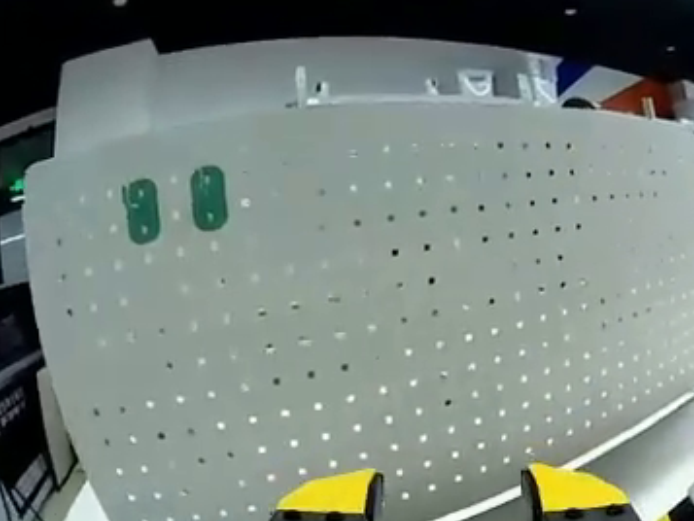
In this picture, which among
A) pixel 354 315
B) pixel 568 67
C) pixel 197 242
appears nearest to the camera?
pixel 197 242

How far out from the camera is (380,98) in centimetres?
233.0

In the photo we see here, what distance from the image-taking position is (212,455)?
28.3cm

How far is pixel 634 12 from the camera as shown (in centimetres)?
241.4

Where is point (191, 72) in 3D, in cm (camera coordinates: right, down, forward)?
(-120.6, -134.1, 265.4)

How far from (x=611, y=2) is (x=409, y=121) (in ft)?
11.42

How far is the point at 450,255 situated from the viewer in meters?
0.31

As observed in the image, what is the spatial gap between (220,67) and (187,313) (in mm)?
2945

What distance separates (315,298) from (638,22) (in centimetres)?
401.1

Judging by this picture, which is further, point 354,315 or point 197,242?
point 354,315

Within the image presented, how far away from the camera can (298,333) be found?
0.964ft

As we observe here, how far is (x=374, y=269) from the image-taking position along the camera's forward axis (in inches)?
11.91

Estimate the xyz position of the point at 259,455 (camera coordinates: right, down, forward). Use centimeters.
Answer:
(-7.4, 14.7, 29.0)

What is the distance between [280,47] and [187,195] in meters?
2.97

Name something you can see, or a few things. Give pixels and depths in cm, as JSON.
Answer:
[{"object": "white pegboard", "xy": [385, 325], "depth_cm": 30.5}]

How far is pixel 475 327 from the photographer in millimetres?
319

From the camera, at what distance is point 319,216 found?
29.4 centimetres

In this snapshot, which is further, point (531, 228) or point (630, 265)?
point (630, 265)
